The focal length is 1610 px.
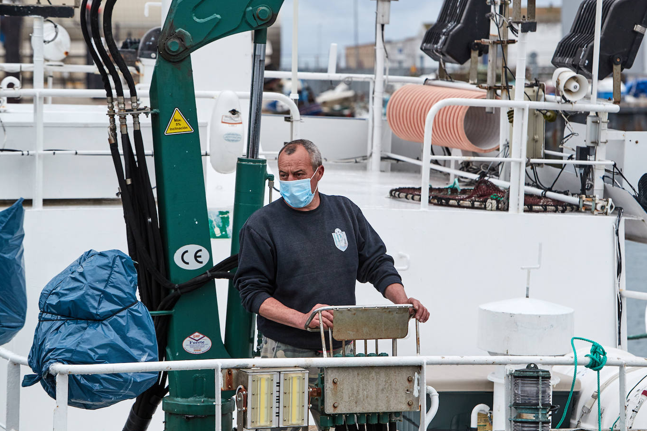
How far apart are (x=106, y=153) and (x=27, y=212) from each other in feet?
2.20

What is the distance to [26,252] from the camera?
1066 cm

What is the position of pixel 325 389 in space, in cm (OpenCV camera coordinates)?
(1, 68, 631)

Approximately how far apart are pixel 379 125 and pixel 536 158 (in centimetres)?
474

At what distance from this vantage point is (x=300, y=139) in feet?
23.6

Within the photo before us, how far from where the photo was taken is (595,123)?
1245cm

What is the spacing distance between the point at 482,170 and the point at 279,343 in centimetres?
819

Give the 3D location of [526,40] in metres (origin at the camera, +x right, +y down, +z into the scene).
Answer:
(1.50, -1.30, 11.95)

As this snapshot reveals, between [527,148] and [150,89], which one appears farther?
[527,148]

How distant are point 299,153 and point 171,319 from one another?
1342mm

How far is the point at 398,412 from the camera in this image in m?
6.56

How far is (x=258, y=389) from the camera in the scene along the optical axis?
6253mm

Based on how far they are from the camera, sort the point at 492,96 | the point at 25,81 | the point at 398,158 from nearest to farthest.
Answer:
the point at 492,96
the point at 398,158
the point at 25,81

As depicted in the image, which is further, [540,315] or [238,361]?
[540,315]

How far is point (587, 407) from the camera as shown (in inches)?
388

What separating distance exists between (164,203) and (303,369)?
1601 millimetres

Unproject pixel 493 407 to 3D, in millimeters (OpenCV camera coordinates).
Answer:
(1077, 1221, 10234)

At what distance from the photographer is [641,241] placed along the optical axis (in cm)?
1304

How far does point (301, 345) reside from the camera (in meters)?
7.04

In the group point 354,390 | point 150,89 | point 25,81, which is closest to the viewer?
point 354,390

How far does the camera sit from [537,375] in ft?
22.2

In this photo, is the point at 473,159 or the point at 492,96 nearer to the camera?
the point at 473,159

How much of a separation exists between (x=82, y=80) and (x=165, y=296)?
60.5 meters
